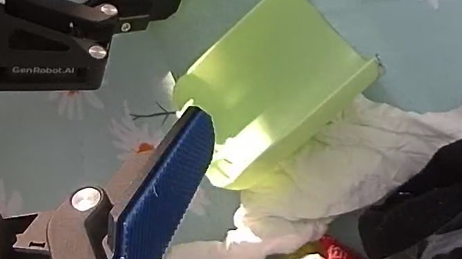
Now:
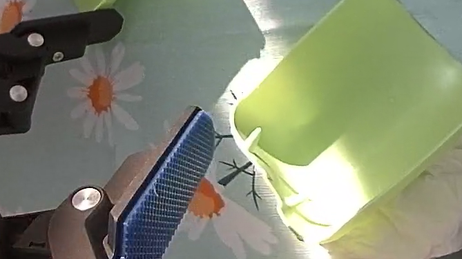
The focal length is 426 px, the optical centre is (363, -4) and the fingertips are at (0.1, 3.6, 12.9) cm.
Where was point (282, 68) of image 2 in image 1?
[211, 57]
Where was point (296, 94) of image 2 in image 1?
[223, 77]
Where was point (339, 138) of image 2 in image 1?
[261, 114]
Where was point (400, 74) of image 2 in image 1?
[308, 63]
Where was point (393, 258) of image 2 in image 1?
[297, 214]
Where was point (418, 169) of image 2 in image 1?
[304, 134]
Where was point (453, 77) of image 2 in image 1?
[352, 65]
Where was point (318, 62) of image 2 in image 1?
[241, 52]
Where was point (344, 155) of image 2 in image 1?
[262, 127]
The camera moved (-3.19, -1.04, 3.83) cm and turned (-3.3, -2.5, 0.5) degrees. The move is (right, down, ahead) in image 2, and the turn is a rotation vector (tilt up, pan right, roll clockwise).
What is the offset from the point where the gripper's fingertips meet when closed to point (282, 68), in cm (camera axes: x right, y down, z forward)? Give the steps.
In image 1: (211, 57)
Lens distortion: too large to triangulate
Depth ~ 15.9 cm
Right of the camera = (x - centre x) * depth / focal length = (282 - 363) * 15.9 / 426 = -3.0 cm
Down from the camera = (y - centre y) * depth / focal length = (68 - (-4)) * 15.9 / 426 = 2.7 cm
Offset = (right, down, depth) - fingertips = (-3.0, 2.7, 15.9) - (0.1, 3.6, 12.9) = (-3.1, -0.9, 3.0) cm
Would the fingertips close on that exact spot? no
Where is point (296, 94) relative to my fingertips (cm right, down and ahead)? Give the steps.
In image 1: (223, 77)
Lens distortion: too large to triangulate
Depth ~ 16.0 cm
Right of the camera = (x - centre x) * depth / focal length = (296 - 363) * 16.0 / 426 = -2.5 cm
Down from the camera = (y - centre y) * depth / focal length = (94 - (-4)) * 16.0 / 426 = 3.7 cm
Offset = (right, down, depth) - fingertips = (-2.5, 3.7, 16.0) - (0.1, 3.6, 12.9) = (-2.6, 0.1, 3.1) cm
Would the fingertips close on that exact spot? no
